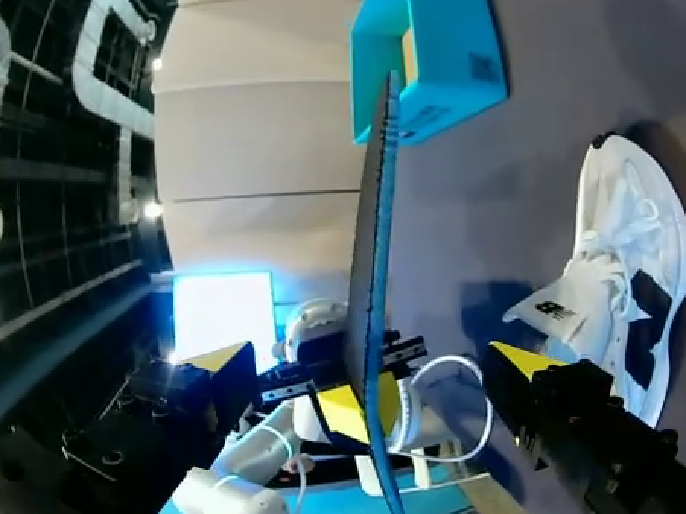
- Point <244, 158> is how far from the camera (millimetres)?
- ~1751 millimetres
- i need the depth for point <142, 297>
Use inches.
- ~200.6 inches
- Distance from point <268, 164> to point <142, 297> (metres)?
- ~4.858 metres
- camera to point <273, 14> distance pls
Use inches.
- ~62.7 inches
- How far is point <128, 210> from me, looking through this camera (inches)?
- ~183.7 inches
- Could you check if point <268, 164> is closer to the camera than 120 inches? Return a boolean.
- True
